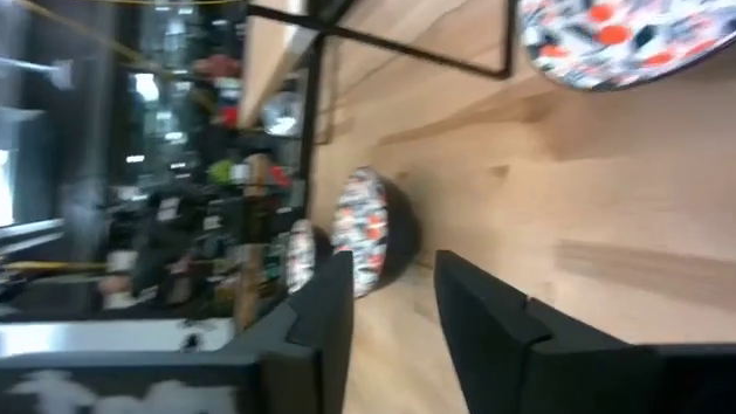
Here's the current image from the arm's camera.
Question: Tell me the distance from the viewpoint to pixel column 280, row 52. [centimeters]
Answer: Looks like 27.4 centimeters.

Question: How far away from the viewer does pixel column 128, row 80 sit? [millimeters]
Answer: It's about 3287 millimeters away.

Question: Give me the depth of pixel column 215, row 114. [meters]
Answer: Roughly 3.494 meters.

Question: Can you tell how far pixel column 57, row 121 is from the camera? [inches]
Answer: Estimated at 121.9 inches.

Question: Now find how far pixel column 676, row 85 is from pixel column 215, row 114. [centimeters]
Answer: 375.4 centimeters or so.

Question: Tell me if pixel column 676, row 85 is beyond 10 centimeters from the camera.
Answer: Yep.

